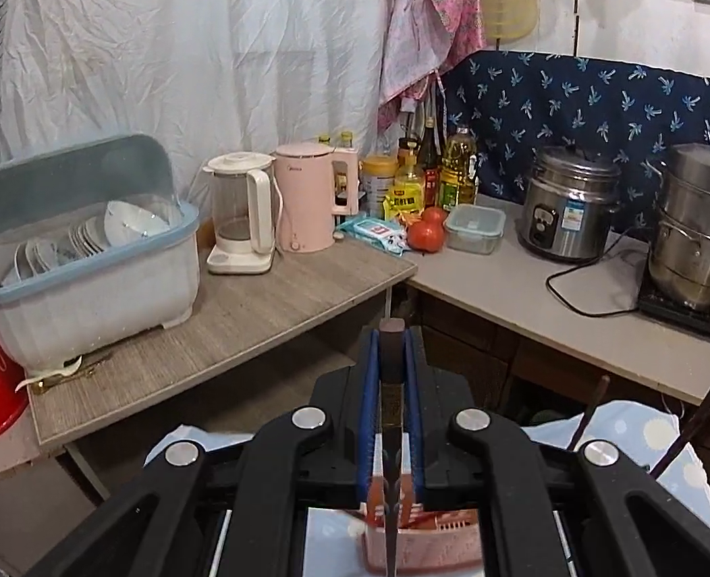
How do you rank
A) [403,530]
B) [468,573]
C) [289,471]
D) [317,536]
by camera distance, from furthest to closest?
[317,536] > [468,573] > [403,530] > [289,471]

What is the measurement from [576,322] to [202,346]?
0.700 m

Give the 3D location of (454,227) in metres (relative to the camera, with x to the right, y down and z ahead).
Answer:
(0.248, -0.150, 1.009)

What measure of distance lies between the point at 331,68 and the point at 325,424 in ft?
3.720

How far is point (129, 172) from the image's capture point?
0.667 m

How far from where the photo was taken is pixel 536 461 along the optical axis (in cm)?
6.6

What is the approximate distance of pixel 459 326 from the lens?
3.369 feet

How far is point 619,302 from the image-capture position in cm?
80.4

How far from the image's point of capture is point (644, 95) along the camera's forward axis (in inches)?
33.25

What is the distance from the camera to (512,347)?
3.025 feet

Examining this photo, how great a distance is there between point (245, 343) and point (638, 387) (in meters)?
0.708

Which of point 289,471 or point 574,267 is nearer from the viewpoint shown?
point 289,471

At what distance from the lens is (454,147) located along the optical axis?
3.614 feet

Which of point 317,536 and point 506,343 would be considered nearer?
point 317,536

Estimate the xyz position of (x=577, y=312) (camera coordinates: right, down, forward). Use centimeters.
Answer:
(46.3, 6.2, 78.5)

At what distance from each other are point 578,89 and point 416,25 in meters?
0.544

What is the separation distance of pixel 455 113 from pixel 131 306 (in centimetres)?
122.6

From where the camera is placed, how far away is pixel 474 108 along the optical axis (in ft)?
4.207

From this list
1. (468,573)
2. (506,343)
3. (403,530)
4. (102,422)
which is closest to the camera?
(403,530)

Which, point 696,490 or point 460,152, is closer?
point 696,490

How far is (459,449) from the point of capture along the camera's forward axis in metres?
0.077

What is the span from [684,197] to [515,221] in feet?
2.025

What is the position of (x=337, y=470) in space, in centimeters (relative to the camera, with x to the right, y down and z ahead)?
(-0.4, 3.5, 7.4)
